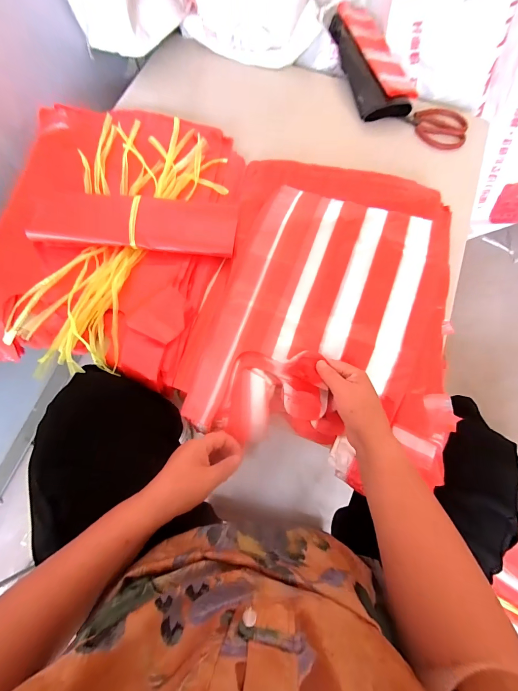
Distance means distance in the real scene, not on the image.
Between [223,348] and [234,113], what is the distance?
0.635 m

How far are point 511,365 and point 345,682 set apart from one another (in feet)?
3.610

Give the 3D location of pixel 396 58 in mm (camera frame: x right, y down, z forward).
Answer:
(319, -662, 718)

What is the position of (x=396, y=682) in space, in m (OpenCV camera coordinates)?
(0.091, 0.221, 0.204)

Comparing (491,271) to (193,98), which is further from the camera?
(491,271)

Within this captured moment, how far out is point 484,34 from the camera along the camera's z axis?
2.165 ft

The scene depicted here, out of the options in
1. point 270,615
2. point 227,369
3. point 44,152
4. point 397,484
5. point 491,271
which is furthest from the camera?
point 491,271

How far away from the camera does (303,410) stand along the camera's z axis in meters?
0.449

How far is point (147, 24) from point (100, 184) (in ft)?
1.270

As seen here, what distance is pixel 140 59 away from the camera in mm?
719

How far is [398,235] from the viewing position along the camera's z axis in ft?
1.748

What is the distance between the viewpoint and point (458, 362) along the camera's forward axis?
106.4 centimetres

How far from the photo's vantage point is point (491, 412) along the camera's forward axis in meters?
0.983

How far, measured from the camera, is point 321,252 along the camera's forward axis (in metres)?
0.525

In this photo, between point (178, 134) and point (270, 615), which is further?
point (178, 134)

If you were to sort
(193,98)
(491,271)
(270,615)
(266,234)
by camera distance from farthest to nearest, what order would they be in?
(491,271) → (193,98) → (266,234) → (270,615)

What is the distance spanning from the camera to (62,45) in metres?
0.649

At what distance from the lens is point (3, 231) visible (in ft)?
1.796

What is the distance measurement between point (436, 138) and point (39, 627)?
0.982 metres

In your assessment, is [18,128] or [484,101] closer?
[18,128]

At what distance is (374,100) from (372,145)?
84 millimetres

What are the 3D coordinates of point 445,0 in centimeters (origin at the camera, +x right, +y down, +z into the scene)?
(37.9, -70.0, 63.1)

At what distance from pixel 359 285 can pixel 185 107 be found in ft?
2.079
